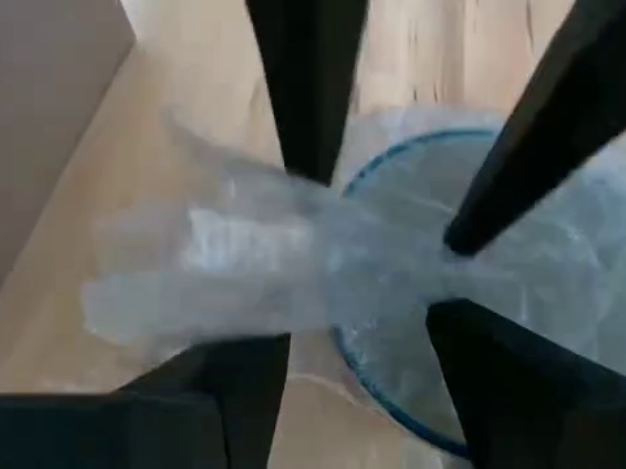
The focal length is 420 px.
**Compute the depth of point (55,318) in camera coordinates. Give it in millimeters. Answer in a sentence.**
The range from the camera to point (55,318) is 193 millimeters.

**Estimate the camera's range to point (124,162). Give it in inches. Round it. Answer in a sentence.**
The estimated depth of point (124,162) from the camera is 9 inches.

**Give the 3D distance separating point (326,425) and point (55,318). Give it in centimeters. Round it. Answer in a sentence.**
The 3D distance between point (326,425) and point (55,318) comes to 13 centimeters.

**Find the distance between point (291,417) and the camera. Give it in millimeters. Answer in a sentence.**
Point (291,417) appears at a camera distance of 170 millimeters.

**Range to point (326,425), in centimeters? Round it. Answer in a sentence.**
In this image, the depth of point (326,425) is roughly 17 centimeters.

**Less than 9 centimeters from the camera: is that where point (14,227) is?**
Nope

